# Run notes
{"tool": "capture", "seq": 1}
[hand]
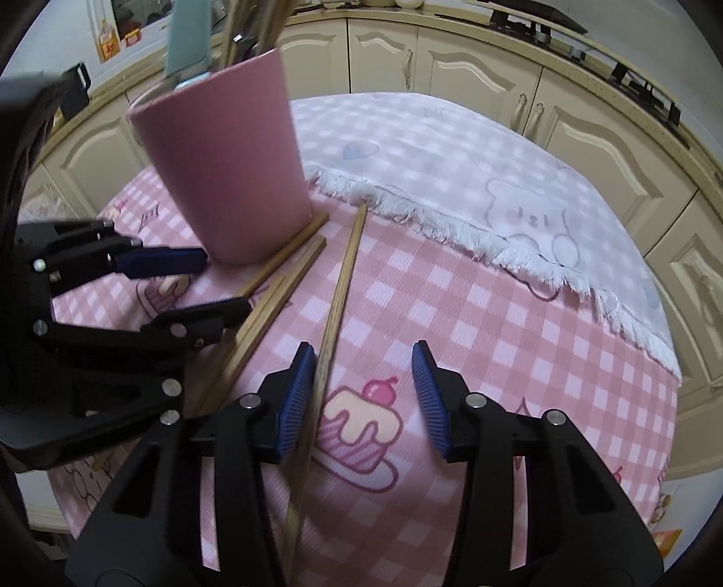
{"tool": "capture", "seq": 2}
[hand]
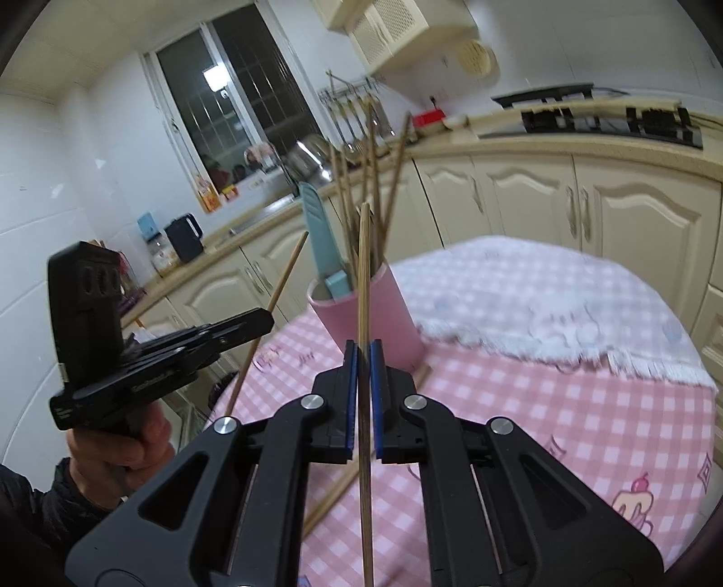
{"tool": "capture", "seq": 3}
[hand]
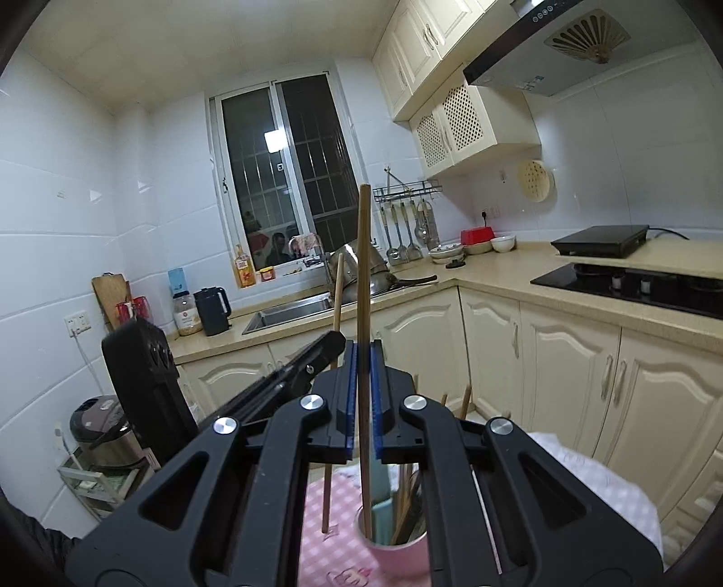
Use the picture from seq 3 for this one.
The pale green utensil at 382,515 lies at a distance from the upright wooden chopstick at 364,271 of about 10.4 in.
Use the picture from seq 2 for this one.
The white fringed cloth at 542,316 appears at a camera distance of 9.5 in.
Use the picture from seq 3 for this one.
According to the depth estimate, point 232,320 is 58.5 in from the camera.
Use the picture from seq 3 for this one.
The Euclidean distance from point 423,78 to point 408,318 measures 46.6 in.
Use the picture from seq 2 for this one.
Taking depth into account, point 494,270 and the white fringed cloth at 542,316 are 4.4 in apart.
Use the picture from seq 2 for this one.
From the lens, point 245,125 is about 57.2 in away.
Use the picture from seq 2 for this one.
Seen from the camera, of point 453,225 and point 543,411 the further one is point 453,225.
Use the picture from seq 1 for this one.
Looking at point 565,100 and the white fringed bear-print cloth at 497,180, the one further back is point 565,100.
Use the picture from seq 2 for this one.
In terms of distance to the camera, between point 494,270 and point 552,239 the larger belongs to point 552,239.
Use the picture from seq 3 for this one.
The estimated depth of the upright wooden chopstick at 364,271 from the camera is 5.6 in.
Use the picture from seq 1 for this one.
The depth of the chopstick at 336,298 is 5.6 in.
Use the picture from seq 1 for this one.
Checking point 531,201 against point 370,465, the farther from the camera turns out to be point 531,201.
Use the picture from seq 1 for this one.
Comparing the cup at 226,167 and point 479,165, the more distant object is point 479,165.
